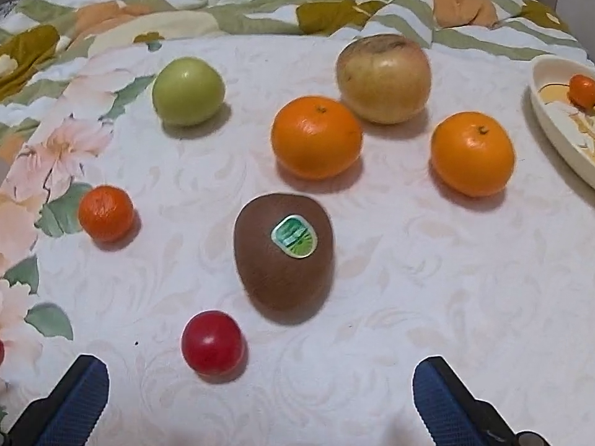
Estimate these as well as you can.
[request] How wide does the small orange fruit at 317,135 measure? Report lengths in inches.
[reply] Around 2.2 inches across.
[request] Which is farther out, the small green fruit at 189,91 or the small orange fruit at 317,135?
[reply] The farther one is the small green fruit.
